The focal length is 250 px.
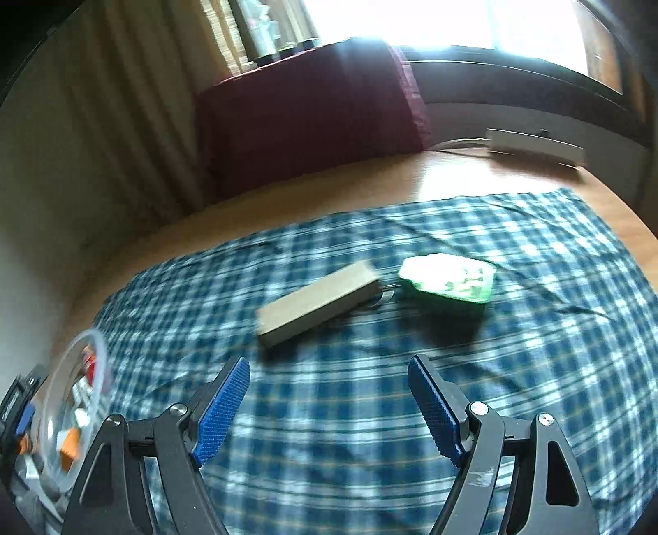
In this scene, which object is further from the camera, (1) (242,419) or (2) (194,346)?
(2) (194,346)

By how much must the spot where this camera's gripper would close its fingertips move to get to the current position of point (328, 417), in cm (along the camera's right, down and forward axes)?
(-0.2, 3.7, 0.2)

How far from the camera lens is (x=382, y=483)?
0.319 ft

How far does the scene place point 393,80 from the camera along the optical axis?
293 millimetres

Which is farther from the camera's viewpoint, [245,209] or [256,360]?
[245,209]

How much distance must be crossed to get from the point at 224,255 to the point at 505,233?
0.304 meters

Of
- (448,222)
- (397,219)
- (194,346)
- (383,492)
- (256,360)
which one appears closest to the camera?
(383,492)

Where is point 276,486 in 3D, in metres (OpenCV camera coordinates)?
(-0.030, 0.110, 0.106)

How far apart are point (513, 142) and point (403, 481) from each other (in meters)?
0.452

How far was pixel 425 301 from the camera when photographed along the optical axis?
0.500 feet

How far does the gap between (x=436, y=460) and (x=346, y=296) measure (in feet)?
0.384

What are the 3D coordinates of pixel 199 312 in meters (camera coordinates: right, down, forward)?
(-0.130, 0.024, 0.227)

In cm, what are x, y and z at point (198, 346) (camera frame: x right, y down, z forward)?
(-11.4, 5.0, 19.3)

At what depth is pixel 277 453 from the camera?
0.397 ft

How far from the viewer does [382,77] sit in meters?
0.294

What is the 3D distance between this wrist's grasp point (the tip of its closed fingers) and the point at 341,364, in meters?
0.026

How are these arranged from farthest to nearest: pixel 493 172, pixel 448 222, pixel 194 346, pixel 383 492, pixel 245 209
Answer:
pixel 245 209
pixel 493 172
pixel 448 222
pixel 194 346
pixel 383 492

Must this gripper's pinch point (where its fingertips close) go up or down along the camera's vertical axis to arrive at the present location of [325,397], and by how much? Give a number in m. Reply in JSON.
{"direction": "down", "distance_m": 0.028}

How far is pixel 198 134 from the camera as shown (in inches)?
16.97

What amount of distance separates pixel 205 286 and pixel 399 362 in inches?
8.44

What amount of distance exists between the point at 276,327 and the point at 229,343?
5.2cm

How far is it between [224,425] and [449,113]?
0.690m

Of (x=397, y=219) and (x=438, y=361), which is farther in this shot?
(x=397, y=219)

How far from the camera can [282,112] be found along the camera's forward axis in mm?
370

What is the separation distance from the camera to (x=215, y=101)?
14.84 inches

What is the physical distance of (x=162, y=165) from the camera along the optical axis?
547 millimetres

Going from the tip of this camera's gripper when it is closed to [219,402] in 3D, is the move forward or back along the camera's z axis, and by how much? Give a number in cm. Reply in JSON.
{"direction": "back", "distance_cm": 4.9}
